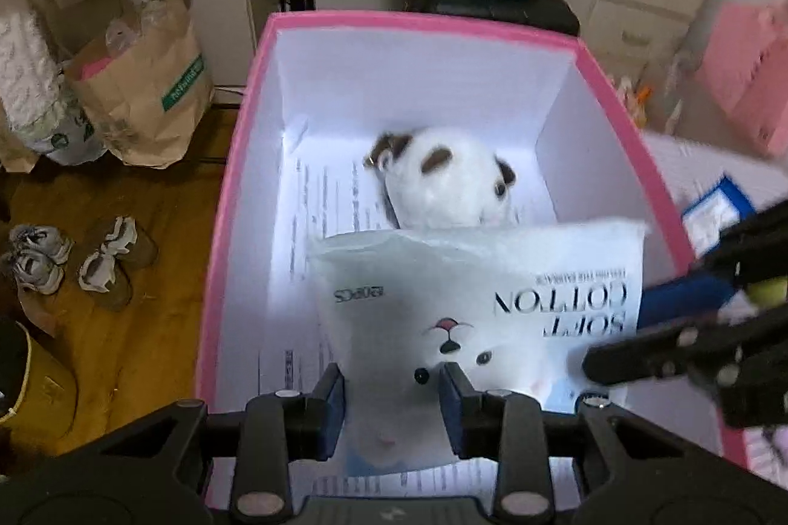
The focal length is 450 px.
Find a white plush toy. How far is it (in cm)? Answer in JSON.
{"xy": [442, 177], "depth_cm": 24.0}
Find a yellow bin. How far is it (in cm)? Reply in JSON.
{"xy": [42, 412], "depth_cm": 66.9}
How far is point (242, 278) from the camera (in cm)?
19.7
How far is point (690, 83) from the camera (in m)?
0.963
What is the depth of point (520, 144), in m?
0.343
